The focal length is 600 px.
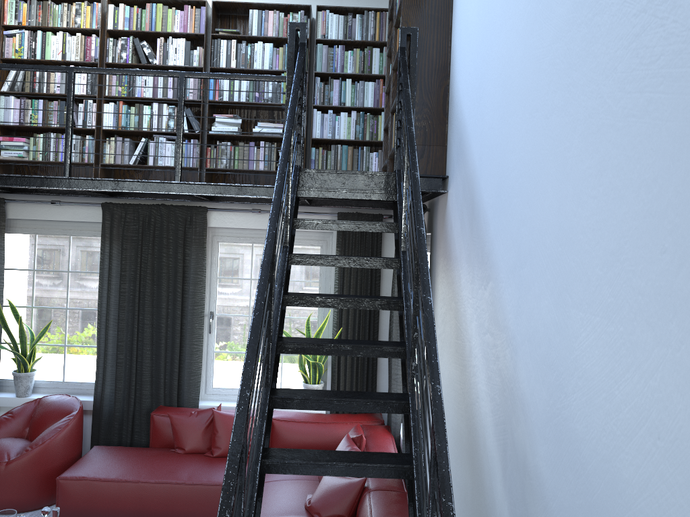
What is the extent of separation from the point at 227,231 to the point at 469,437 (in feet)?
11.5

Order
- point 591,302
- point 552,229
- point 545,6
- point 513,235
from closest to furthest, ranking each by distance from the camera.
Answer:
point 591,302
point 552,229
point 545,6
point 513,235

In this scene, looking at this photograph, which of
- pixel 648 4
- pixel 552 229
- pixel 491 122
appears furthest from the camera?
pixel 491 122

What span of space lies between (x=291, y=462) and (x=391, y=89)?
8.60 feet

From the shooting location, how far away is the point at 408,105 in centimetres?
290

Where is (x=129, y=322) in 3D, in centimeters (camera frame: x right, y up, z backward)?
(-192, -78, -531)

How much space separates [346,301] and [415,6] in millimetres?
1822

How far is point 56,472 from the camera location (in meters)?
4.59

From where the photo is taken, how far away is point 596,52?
1408 millimetres

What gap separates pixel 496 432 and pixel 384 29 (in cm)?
392

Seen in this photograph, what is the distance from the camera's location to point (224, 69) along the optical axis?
5.16 meters

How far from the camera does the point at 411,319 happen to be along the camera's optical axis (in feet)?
7.97

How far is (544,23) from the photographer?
1.80m

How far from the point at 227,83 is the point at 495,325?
3.71 m

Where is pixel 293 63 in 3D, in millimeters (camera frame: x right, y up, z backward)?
(-289, 960, -3349)

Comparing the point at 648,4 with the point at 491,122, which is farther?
the point at 491,122

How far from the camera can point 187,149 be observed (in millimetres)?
5137

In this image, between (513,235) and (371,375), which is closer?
(513,235)

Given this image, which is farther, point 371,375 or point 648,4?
point 371,375

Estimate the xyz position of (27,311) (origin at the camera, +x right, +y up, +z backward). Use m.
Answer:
(-2.94, -0.71, -5.53)

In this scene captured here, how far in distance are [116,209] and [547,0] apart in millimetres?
4423

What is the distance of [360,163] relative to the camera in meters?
5.15

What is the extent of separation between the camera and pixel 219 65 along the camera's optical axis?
515 cm
